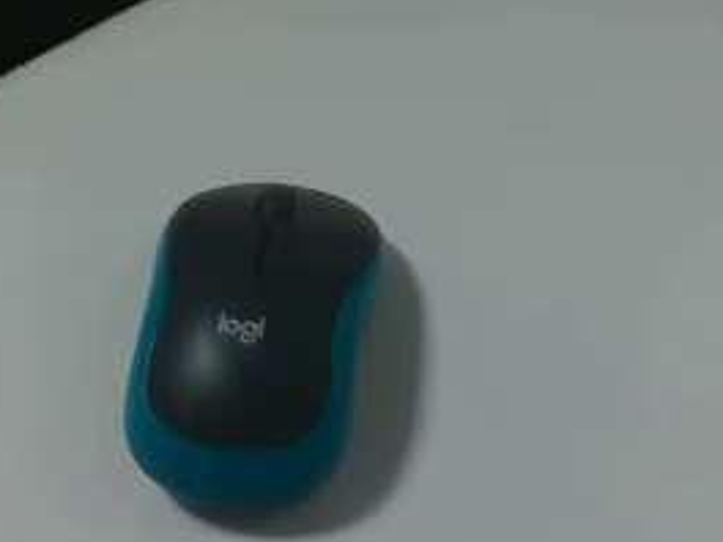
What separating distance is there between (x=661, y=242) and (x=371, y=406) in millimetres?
97

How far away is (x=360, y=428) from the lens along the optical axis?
1.377 feet

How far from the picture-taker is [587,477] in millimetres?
413

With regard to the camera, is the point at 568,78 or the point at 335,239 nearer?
the point at 335,239

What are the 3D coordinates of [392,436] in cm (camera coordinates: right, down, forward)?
(0.8, 4.1, 41.9)

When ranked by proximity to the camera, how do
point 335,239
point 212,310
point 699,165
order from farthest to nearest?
point 699,165 → point 335,239 → point 212,310

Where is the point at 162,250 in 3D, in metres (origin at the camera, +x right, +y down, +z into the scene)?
(-0.050, -0.005, 0.416)

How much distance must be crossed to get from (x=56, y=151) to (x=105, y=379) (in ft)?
0.263

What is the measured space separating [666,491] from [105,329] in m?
0.149

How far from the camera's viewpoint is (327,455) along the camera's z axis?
0.393 metres

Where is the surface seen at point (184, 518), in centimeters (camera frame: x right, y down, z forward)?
(-4.3, 6.0, 40.5)

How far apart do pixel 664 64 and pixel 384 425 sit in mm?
153

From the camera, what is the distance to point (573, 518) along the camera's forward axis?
40.7 centimetres

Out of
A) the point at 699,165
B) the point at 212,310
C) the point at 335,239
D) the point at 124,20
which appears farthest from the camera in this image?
the point at 124,20

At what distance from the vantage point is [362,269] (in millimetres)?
412

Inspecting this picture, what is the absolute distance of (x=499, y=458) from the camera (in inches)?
16.37

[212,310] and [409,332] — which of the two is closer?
[212,310]

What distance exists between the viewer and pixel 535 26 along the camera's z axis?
0.508 metres

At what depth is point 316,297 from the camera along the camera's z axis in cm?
39.9

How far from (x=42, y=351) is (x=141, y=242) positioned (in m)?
0.043

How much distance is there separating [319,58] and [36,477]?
159 millimetres

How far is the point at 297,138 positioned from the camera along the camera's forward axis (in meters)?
0.478

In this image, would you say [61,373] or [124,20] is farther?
[124,20]
